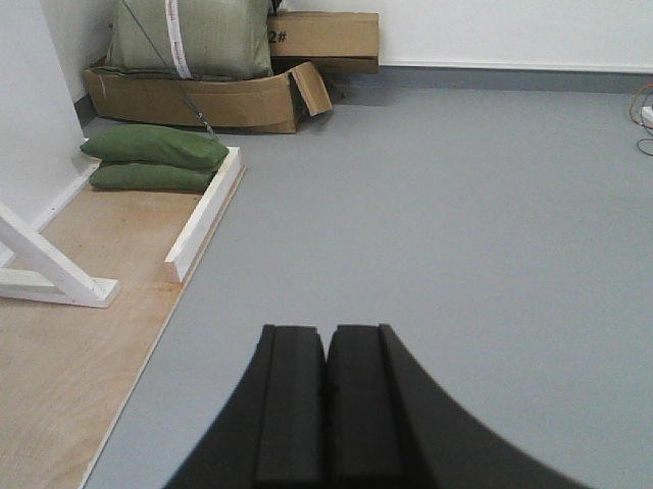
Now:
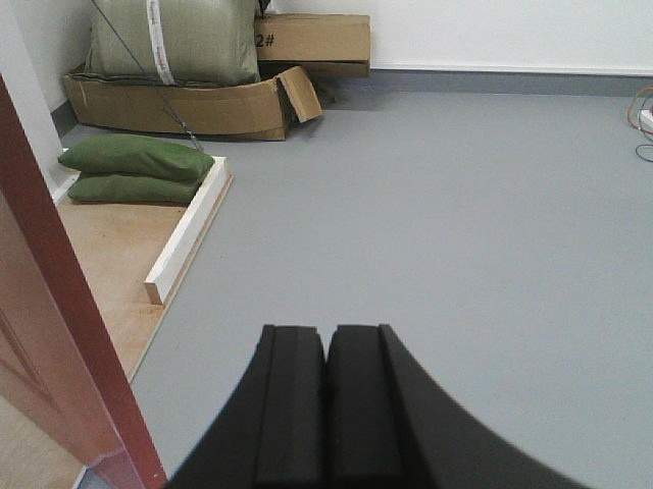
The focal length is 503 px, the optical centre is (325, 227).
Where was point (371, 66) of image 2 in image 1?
[380, 63]
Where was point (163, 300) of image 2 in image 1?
[181, 279]
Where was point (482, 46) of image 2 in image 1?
[488, 43]
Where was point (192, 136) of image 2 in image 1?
[208, 126]
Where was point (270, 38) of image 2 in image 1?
[283, 34]
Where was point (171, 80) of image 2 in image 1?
[188, 74]
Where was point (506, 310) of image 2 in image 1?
[508, 291]
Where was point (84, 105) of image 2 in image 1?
[103, 98]
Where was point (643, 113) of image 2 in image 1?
[644, 109]
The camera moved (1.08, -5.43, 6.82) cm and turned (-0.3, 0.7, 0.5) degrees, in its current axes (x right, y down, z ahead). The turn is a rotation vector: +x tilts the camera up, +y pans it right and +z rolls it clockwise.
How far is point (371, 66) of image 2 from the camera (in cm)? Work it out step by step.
Same point in image 1: (380, 63)
Lens distortion: small
Without the rotation = (380, 63) rotated by (0.3, -0.7, -0.5) degrees = (372, 60)
Parallax in y = 60 - 66 = -6 px, too small to triangulate
Estimated depth ≈ 247.7 cm
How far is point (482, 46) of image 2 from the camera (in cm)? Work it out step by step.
Same point in image 1: (488, 43)
Lens distortion: small
Without the rotation = (488, 43) rotated by (0.3, -0.7, -0.5) degrees = (480, 39)
Parallax in y = 39 - 46 = -7 px, too small to triangulate
Estimated depth ≈ 235.5 cm
